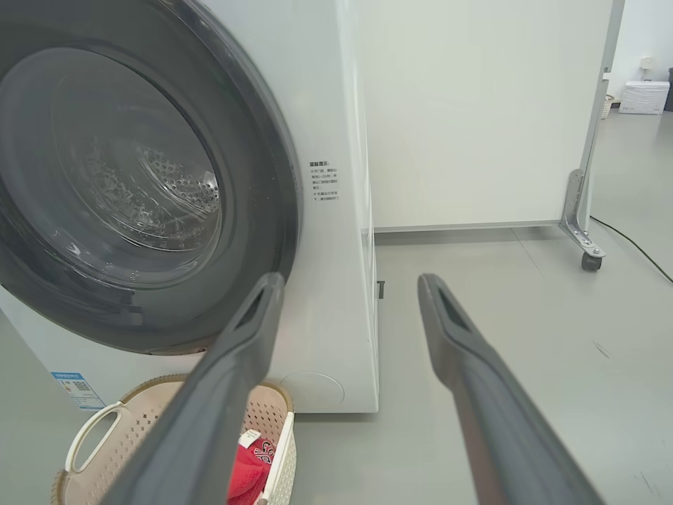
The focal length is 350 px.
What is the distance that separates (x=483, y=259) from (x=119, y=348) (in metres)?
0.889

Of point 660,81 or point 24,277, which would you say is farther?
point 660,81

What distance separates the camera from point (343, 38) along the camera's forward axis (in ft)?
1.059

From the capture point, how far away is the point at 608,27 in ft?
2.551

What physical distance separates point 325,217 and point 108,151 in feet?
0.962

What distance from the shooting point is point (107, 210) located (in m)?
0.479

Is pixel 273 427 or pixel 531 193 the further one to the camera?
pixel 531 193

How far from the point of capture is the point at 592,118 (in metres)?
0.860

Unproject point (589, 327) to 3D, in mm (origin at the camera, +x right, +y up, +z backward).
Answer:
(523, -154, -691)

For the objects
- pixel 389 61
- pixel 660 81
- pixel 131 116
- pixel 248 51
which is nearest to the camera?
pixel 248 51

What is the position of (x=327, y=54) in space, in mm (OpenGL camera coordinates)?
(-9, 174, -315)

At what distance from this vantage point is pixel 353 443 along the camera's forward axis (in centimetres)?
53.2

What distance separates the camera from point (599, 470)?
0.442m

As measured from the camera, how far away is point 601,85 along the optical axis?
0.827 m

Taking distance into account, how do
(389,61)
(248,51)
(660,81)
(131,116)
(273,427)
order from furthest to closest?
(660,81), (389,61), (273,427), (131,116), (248,51)

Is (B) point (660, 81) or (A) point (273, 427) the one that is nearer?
(A) point (273, 427)

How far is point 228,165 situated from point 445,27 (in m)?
0.725

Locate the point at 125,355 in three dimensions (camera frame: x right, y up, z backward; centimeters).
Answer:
(-32.6, -15.9, -51.4)

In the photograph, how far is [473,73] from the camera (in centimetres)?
84.8

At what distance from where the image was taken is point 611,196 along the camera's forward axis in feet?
4.091

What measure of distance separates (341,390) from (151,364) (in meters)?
0.297

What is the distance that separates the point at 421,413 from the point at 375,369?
13.0 cm

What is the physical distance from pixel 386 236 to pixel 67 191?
896 millimetres
